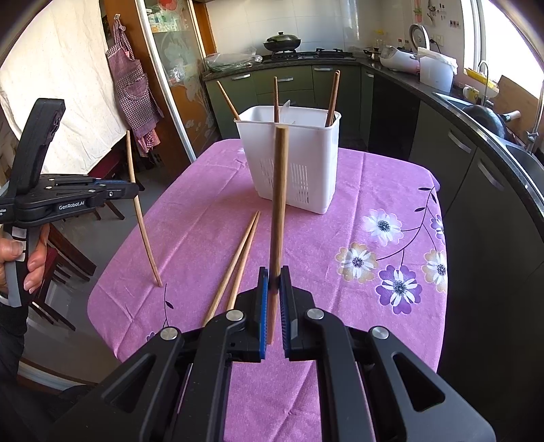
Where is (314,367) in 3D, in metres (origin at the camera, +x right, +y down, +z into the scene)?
(0.052, 0.165, 0.199)

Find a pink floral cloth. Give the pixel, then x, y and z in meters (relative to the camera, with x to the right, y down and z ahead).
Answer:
[357, 190], at (0.164, -0.064, 0.366)

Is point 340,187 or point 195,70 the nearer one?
point 340,187

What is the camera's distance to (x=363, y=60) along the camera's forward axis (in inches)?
47.67

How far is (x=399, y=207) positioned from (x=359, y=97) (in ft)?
5.192

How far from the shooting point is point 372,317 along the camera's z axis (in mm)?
223

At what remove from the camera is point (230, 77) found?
136.5cm

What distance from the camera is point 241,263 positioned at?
304 mm

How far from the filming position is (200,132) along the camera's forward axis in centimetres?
145.9

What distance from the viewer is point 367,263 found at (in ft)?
0.893

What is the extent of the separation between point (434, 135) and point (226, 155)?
0.808 metres

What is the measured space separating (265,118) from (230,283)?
259 millimetres

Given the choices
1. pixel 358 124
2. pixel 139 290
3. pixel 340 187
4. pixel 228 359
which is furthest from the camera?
pixel 358 124

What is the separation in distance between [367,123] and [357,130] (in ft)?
0.805

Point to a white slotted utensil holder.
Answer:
(299, 163)

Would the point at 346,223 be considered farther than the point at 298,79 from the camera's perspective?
No

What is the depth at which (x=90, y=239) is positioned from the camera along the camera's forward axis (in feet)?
4.992

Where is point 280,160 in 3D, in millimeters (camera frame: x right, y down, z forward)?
(5, -30, 93)

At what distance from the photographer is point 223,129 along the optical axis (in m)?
1.776
